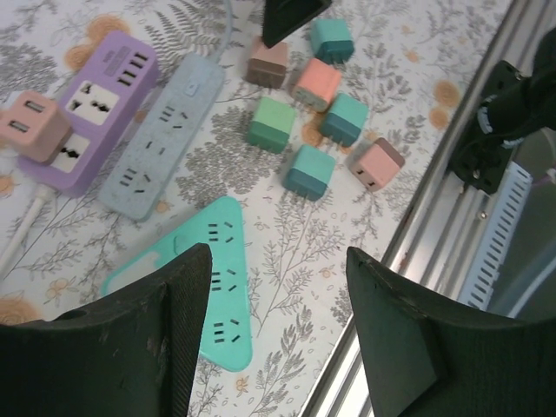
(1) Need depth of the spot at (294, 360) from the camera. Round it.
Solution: 32 centimeters
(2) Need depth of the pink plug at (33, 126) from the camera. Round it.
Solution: 24 centimeters
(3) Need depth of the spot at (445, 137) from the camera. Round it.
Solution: 43 centimeters
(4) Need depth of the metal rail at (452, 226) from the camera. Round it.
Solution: 40 centimeters
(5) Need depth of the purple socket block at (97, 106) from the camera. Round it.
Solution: 30 centimeters
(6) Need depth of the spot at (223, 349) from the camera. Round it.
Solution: 28 centimeters
